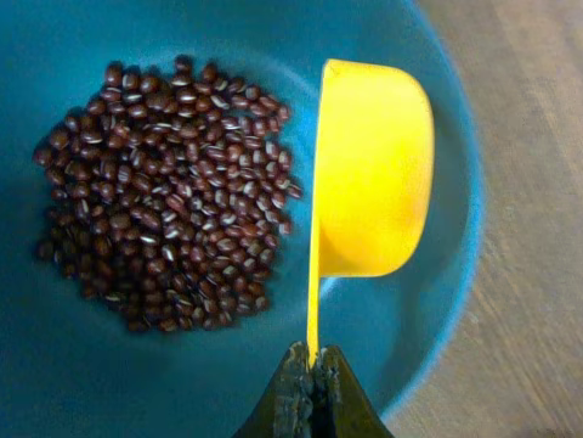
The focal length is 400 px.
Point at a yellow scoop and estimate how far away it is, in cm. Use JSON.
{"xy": [375, 119], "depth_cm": 10.5}
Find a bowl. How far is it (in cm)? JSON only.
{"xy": [46, 372], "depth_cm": 12.8}
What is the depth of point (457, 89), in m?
0.117
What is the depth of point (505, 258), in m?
0.250
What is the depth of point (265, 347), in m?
0.166
